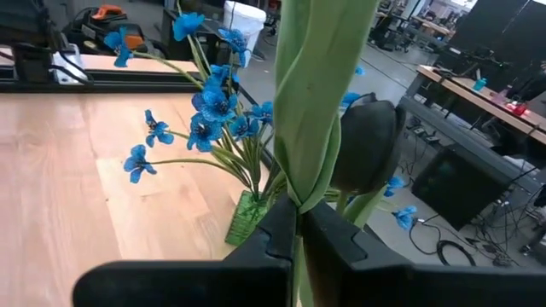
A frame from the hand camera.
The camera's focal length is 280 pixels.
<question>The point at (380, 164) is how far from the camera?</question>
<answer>Approx. 11.6 cm.</answer>
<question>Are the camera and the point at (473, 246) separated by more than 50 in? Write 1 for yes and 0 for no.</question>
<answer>1</answer>
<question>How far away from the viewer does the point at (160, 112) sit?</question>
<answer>Approx. 62.5 cm.</answer>
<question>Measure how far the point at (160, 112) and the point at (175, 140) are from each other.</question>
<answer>Approx. 10.4 cm.</answer>
